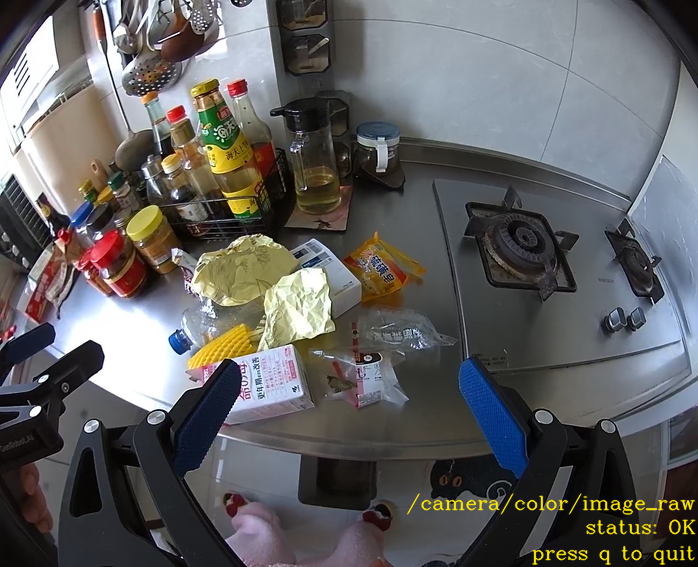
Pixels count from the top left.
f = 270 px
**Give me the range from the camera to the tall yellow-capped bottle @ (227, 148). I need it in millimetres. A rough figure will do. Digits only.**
296

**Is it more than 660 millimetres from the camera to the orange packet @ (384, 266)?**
no

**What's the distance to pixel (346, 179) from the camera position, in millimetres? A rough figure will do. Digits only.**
521

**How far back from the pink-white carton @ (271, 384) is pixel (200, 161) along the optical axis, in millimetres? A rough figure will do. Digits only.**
93

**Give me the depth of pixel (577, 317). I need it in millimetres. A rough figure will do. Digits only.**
312

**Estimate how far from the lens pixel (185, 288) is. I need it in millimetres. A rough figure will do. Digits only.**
372

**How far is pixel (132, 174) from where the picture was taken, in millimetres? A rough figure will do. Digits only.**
397

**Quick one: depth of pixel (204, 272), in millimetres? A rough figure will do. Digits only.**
237

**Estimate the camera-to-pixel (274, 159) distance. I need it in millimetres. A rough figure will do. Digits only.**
404

